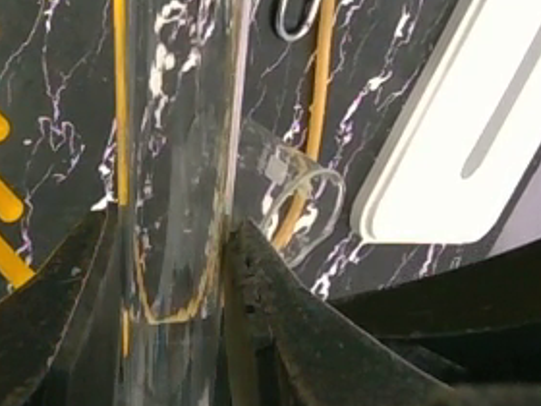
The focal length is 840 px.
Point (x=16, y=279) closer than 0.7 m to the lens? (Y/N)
Y
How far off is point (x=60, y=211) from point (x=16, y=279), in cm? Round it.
12
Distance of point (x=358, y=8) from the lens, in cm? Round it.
48
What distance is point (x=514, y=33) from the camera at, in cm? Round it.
60
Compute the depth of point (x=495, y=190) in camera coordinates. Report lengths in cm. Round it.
73
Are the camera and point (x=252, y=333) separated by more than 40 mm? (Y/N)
Y
